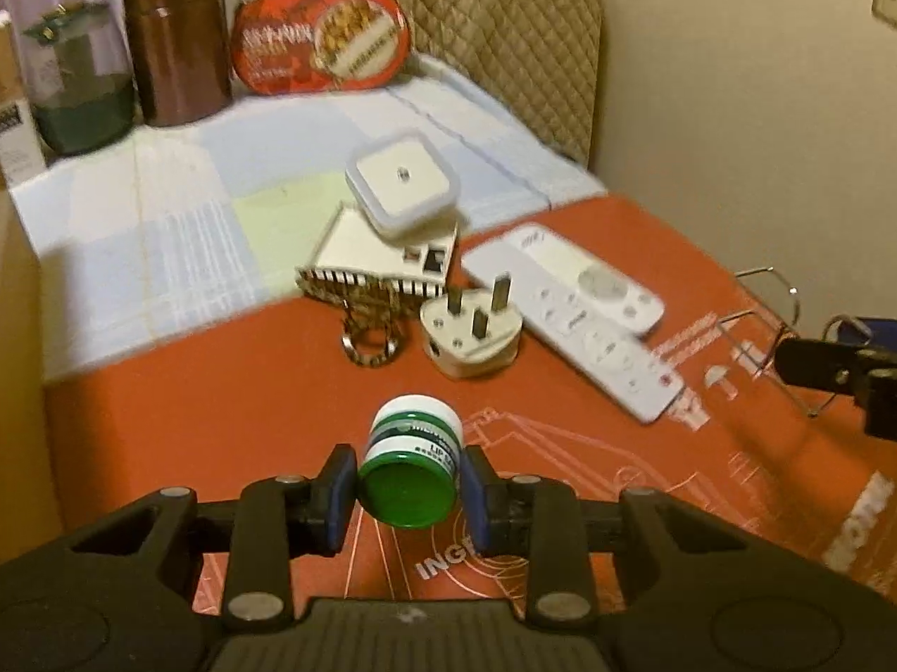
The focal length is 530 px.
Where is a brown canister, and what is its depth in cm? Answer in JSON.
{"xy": [171, 0], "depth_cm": 42.5}
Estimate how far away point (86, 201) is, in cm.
40.4
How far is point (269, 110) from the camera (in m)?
0.532
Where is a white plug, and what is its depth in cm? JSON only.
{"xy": [472, 330], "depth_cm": 26.5}
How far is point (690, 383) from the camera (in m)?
0.269
